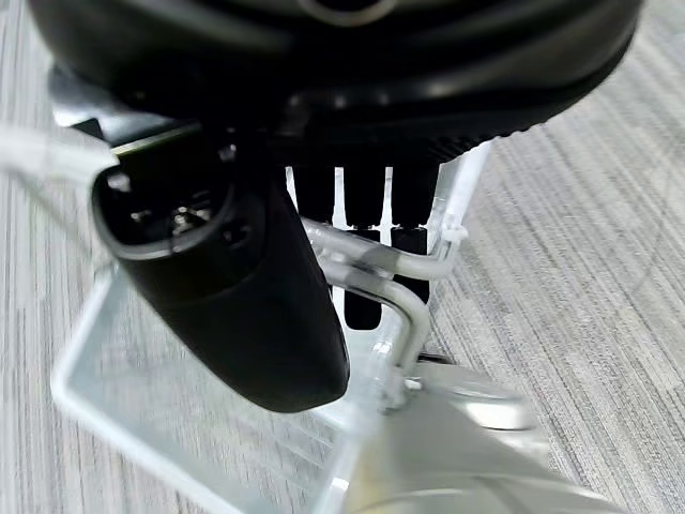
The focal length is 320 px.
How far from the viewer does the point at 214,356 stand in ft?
0.226

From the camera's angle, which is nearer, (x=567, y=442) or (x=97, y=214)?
(x=97, y=214)

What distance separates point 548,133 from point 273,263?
859 millimetres

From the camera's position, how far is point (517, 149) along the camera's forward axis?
2.340 feet

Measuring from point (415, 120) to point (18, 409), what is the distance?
1.027m

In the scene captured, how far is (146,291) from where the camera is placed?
59 millimetres

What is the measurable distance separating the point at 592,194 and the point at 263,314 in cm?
80.9

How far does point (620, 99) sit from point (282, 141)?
0.976 metres

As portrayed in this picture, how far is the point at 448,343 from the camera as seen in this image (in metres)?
0.607

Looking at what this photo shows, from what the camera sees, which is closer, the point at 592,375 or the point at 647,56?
the point at 592,375

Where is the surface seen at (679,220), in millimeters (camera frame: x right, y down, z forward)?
(656, -90, 616)

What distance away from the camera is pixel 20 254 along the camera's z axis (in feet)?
2.755

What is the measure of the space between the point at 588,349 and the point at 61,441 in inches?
41.21

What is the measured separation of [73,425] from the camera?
0.672m

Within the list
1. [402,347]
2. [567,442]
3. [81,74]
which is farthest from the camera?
[567,442]

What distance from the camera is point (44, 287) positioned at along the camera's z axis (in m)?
0.797

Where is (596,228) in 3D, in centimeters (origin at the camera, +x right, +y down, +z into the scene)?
(50.5, -7.5, 63.5)

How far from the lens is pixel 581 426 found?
1.765 ft

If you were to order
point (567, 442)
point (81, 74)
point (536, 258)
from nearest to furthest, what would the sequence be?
point (81, 74), point (567, 442), point (536, 258)

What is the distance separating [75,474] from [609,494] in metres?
0.968

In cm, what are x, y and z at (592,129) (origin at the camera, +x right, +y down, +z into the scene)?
(54.8, -29.9, 70.0)

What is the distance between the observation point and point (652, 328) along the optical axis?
0.570 metres

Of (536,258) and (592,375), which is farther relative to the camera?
(536,258)
